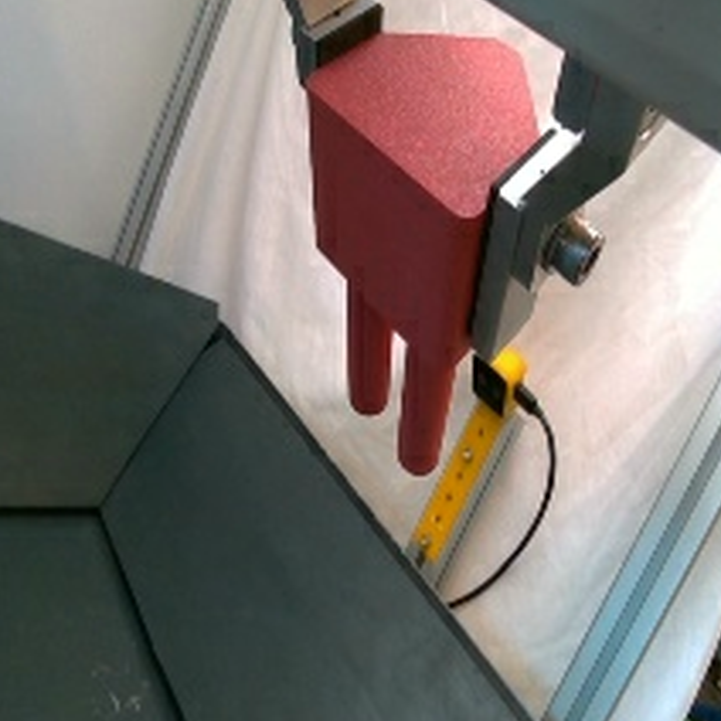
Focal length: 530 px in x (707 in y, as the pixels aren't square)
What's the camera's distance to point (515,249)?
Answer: About 10.3 centimeters.
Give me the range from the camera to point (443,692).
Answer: Around 42.2 centimeters.
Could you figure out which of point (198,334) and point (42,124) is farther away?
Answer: Point (42,124) is deeper.
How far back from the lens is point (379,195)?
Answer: Point (379,195) sits about 11.8 centimeters away.
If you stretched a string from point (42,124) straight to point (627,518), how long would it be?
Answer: Roughly 99.0 centimeters.
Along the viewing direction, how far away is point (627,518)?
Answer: It's about 46.6 centimeters away.
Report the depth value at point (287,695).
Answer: Estimated at 43.3 centimeters.
